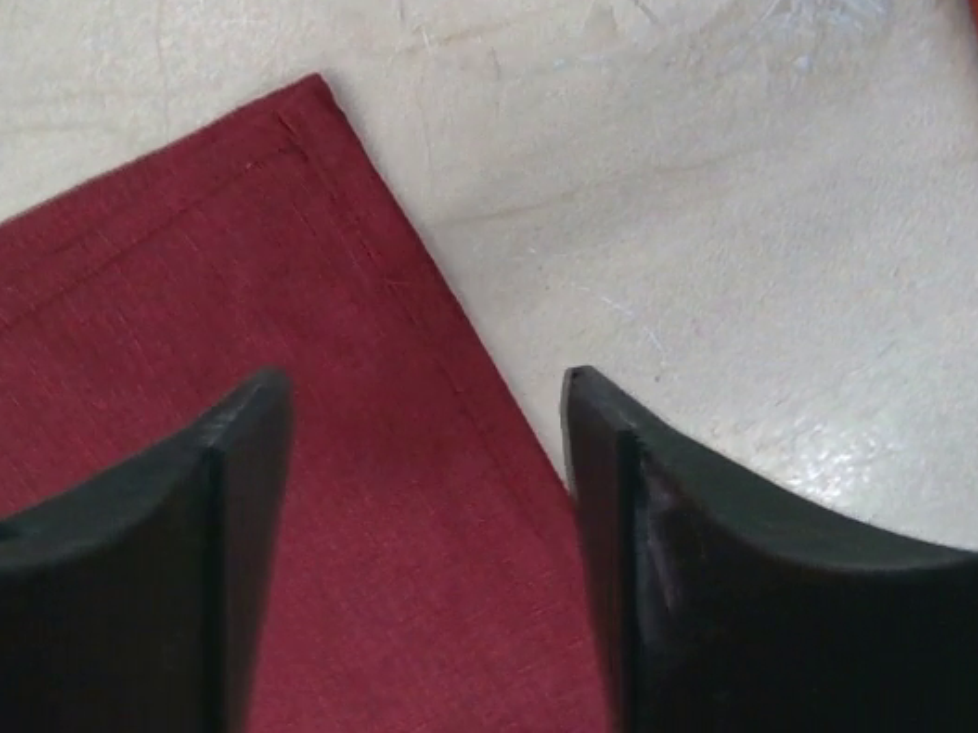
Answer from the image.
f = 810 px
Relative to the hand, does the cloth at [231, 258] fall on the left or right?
Left.
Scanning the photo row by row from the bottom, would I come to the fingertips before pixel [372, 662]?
No.
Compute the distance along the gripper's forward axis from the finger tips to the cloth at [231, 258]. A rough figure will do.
51 mm ahead.
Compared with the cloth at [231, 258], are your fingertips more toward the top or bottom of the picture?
The fingertips are nearer the bottom of the picture than the cloth at [231, 258].
